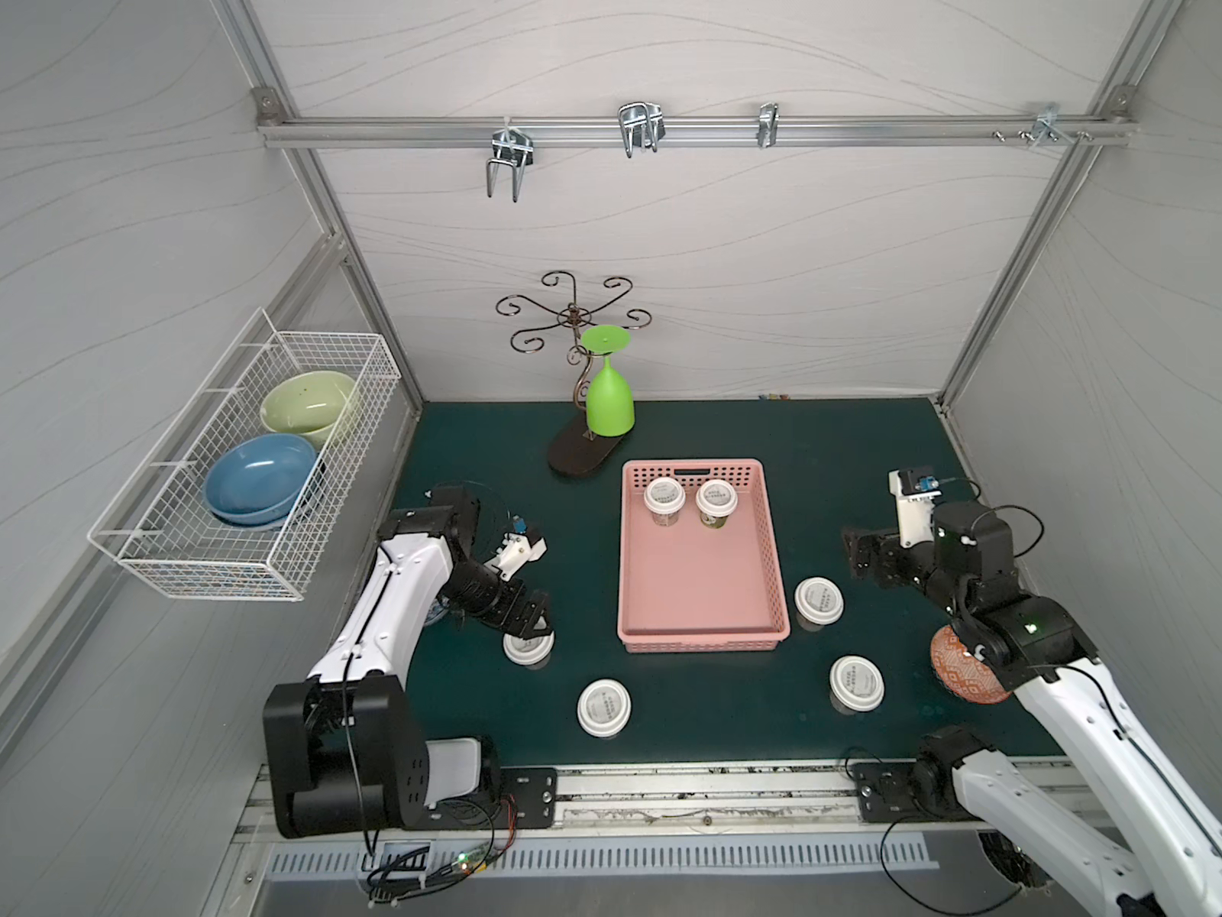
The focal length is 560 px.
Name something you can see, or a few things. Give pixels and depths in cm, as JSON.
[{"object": "yogurt cup", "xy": [716, 498], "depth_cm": 99.7}, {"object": "yogurt cup", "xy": [665, 496], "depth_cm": 99.2}, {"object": "dark metal cup tree stand", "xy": [578, 451], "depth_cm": 112.5}, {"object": "green upturned goblet", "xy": [606, 415], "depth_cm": 93.1}, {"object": "yogurt cup", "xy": [603, 708], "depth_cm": 76.5}]
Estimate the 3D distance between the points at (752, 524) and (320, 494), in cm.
68.8
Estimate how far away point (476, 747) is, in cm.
64.8
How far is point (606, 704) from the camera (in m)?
0.769
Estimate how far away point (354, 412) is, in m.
0.705
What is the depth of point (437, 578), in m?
0.570
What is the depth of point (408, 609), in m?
0.504
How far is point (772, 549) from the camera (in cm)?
91.1
